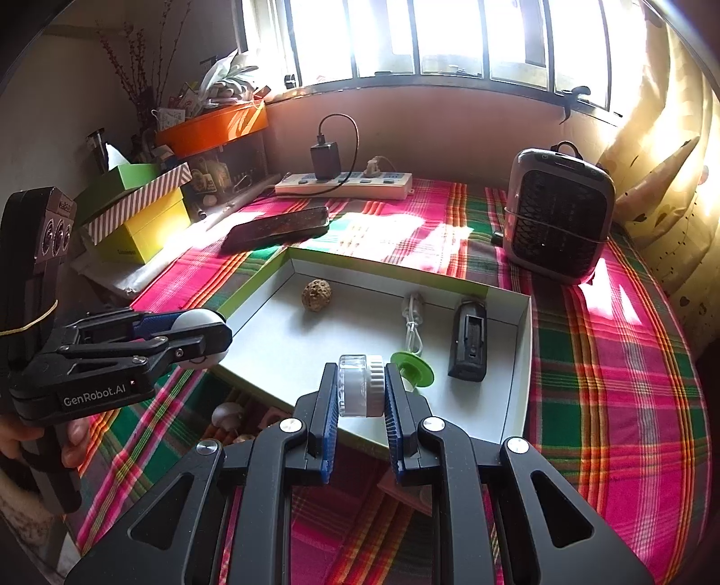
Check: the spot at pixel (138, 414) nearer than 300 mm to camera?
yes

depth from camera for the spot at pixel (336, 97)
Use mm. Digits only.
489

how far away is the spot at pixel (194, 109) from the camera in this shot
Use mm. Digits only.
397

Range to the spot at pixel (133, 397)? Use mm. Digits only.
87

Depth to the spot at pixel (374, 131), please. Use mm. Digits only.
514

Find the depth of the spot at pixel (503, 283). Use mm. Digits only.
258

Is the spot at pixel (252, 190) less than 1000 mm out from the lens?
yes

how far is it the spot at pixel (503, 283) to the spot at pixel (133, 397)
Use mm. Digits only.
309

